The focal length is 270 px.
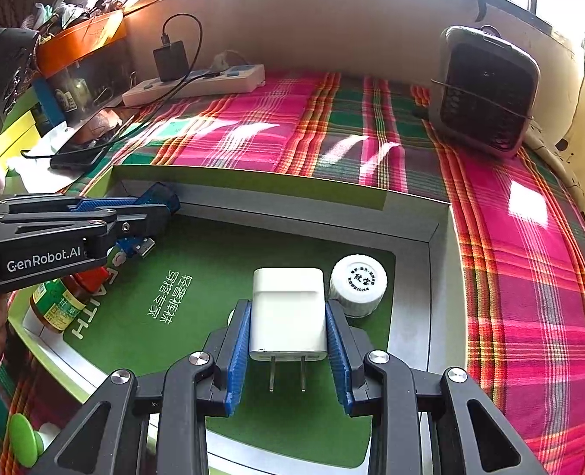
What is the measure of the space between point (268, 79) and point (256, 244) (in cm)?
33.0

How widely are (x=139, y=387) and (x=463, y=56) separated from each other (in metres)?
0.326

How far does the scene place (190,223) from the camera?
0.172 m

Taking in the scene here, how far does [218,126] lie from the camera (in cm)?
26.2

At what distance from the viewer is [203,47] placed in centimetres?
39.9

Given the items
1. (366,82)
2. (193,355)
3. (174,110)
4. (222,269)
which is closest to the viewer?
(193,355)

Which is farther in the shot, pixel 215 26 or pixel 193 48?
pixel 193 48

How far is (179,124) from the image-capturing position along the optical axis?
28.0cm

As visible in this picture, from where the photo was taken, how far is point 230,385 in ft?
0.227

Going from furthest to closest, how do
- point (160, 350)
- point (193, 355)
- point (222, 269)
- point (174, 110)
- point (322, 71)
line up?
1. point (322, 71)
2. point (174, 110)
3. point (222, 269)
4. point (160, 350)
5. point (193, 355)

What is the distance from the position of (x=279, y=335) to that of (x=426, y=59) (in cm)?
45.2

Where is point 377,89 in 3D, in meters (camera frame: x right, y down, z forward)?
(0.126, -0.218, 0.335)

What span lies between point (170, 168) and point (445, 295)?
182mm

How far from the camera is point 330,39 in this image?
13.61 inches

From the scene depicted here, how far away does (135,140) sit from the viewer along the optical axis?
269 mm

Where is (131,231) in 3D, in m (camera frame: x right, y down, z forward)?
(-0.087, -0.004, 0.125)

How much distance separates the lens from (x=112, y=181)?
6.93 inches

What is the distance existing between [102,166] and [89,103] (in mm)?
340

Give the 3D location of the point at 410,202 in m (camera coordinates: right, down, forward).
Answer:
(0.065, -0.019, 0.136)

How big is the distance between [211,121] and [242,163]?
104 mm

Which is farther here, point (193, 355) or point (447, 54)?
point (447, 54)

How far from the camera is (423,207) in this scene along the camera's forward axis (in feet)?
0.441

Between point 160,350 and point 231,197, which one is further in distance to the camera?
point 231,197
